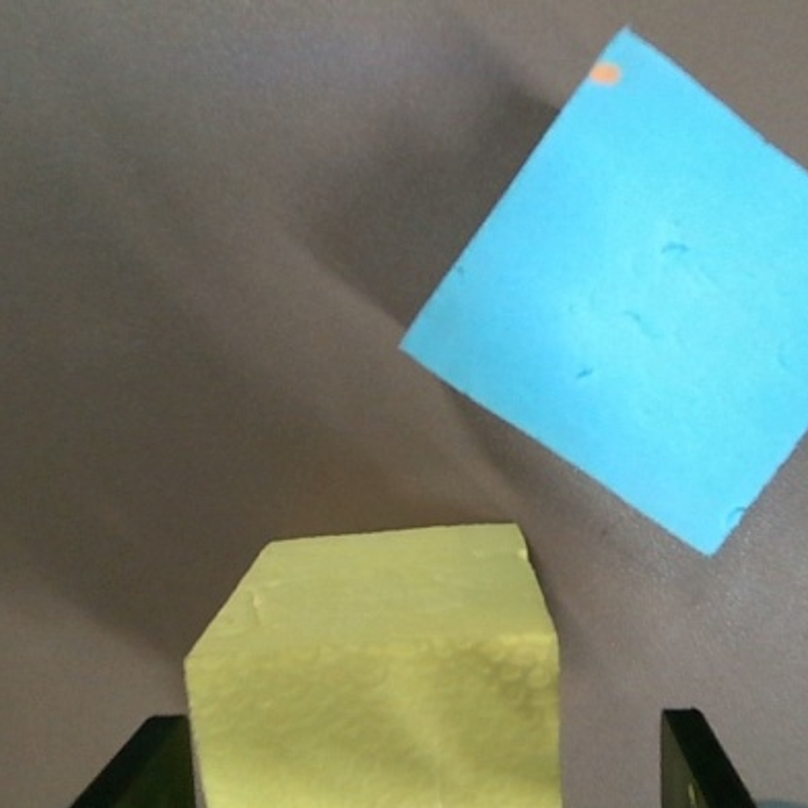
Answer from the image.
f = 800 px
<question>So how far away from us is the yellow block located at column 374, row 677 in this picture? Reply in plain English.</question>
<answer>The yellow block located at column 374, row 677 has a depth from the camera of 126 millimeters.</answer>
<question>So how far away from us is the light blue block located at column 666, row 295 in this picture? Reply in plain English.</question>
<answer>The light blue block located at column 666, row 295 has a depth from the camera of 123 millimeters.</answer>
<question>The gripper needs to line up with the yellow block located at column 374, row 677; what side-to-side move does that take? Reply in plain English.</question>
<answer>The left/right gap between the gripper fingers and the yellow block located at column 374, row 677 measures 6 millimeters left.</answer>
